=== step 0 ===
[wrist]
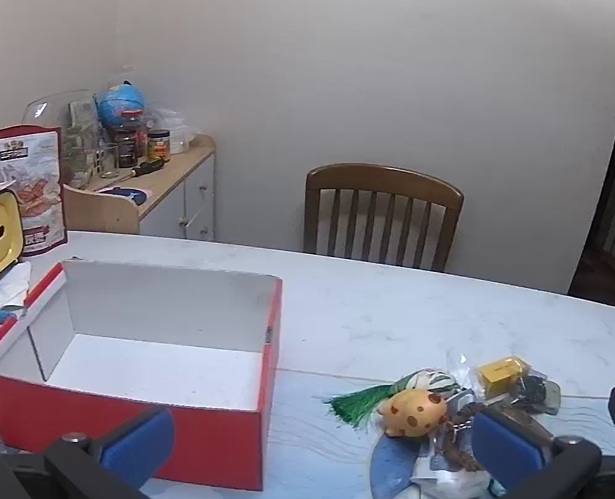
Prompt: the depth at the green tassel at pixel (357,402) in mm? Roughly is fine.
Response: 475 mm

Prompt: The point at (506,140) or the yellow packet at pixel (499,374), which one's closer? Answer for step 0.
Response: The yellow packet at pixel (499,374)

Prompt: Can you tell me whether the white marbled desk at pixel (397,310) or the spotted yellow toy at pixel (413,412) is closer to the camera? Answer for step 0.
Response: The spotted yellow toy

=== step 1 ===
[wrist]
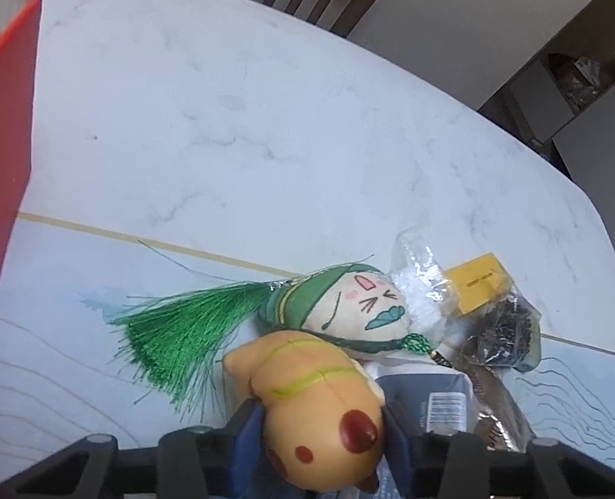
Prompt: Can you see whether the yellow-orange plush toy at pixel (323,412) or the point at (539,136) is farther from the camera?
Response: The point at (539,136)

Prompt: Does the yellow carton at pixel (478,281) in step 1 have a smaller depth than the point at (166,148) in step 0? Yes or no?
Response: Yes

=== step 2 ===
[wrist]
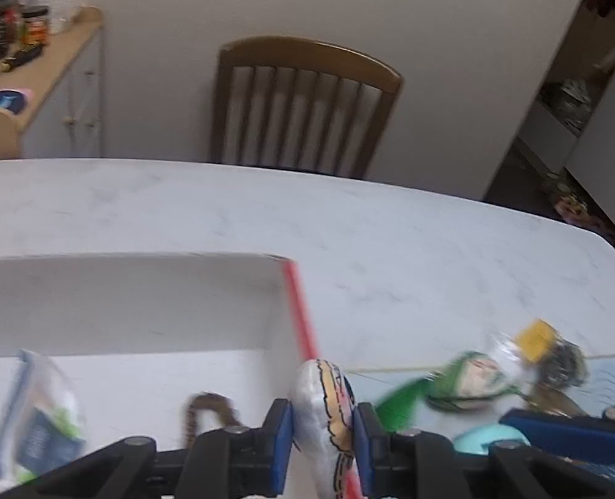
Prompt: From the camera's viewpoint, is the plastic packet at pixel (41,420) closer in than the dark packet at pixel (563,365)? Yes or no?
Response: Yes

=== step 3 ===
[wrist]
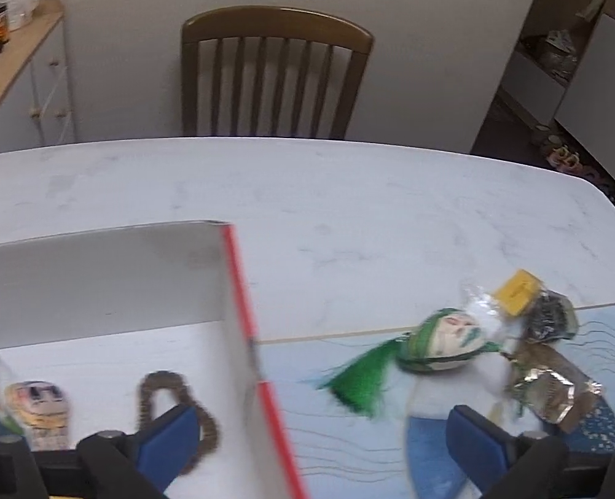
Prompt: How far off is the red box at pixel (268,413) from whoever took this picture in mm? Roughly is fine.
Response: 214 mm

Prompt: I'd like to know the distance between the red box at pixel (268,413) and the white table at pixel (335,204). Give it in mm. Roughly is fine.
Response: 326 mm

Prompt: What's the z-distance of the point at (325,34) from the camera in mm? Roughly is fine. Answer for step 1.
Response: 433 mm

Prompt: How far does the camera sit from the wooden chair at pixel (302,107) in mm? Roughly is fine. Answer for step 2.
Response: 1140 mm

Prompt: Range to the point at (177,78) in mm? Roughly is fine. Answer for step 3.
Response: 1109 mm

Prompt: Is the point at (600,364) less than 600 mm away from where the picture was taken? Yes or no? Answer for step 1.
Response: Yes

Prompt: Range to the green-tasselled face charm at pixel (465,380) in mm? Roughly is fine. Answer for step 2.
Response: 363 mm

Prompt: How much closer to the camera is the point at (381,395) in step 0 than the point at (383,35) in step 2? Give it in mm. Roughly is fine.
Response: 622 mm

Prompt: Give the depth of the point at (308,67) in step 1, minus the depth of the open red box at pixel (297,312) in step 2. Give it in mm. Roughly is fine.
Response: 90 mm

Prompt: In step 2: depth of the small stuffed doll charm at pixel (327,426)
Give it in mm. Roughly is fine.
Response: 135 mm

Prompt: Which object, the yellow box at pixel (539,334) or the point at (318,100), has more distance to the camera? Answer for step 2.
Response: The point at (318,100)

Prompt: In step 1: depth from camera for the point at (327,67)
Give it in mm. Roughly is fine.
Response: 397 mm

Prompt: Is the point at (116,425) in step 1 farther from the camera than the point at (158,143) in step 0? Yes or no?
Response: No

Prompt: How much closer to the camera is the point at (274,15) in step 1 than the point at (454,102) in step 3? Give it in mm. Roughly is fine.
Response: 949 mm

